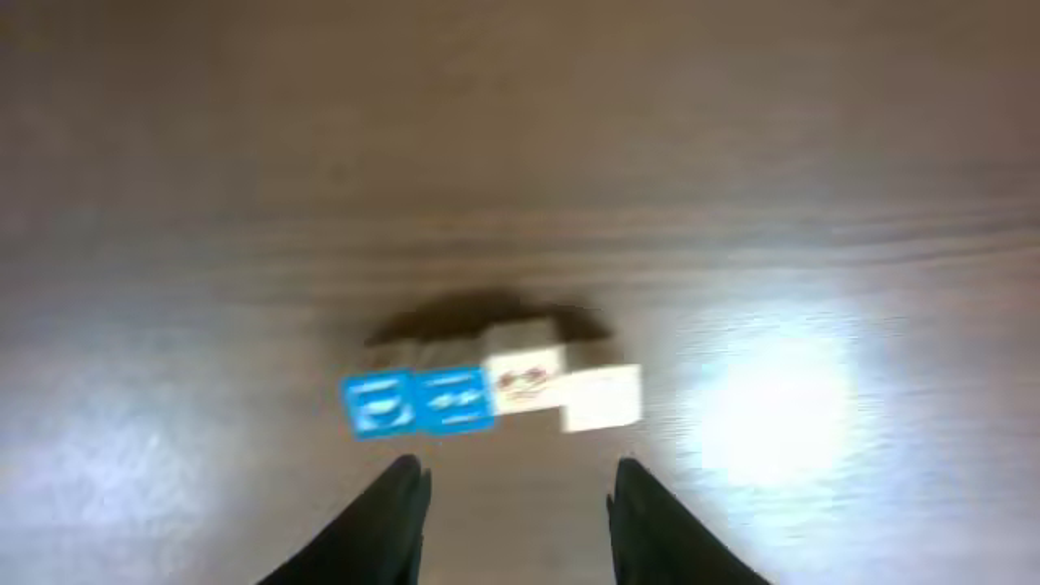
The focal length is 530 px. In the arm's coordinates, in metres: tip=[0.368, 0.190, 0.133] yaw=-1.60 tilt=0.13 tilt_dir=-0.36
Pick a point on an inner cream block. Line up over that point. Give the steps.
Inner cream block: at (524, 385)
Going straight down, the gripper lands at: (503, 270)
Offset right in the picture ≈ 0.008 m
Offset up in the picture ≈ -0.041 m
Picture right, in the arm's axes = (cos(yaw), sin(yaw)) = (cos(-1.60), sin(-1.60)) = (-0.029, -1.000)
Picture up, in the arm's axes = (-sin(yaw), cos(yaw)) = (1.000, -0.029)
Move = offset right × picture right + offset up × picture up = 0.008 × (-0.029, -1.000) + (-0.041) × (1.000, -0.029) = (-0.041, -0.007) m
Target = tip + move = (0.368, 0.190) + (-0.041, -0.007) = (0.327, 0.183) m
Length of the move = √((-0.041)² + (-0.007)²) = 0.042 m
Lined up before the move (within 0.02 m)? 0.042 ≥ 0.02, so no
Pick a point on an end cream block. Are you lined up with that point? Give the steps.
End cream block: at (602, 398)
Going straight down, the gripper lands at: (503, 270)
Offset right in the picture ≈ 0.040 m
Offset up in the picture ≈ -0.048 m
Picture right, in the arm's axes = (cos(yaw), sin(yaw)) = (cos(-1.60), sin(-1.60)) = (-0.029, -1.000)
Picture up, in the arm's axes = (-sin(yaw), cos(yaw)) = (1.000, -0.029)
Move = offset right × picture right + offset up × picture up = 0.040 × (-0.029, -1.000) + (-0.048) × (1.000, -0.029) = (-0.049, -0.039) m
Target = tip + move = (0.368, 0.190) + (-0.049, -0.039) = (0.319, 0.151) m
Length of the move = √((-0.049)² + (-0.039)²) = 0.063 m
Lined up (within 0.02 m)? 0.063 ≥ 0.02, so no
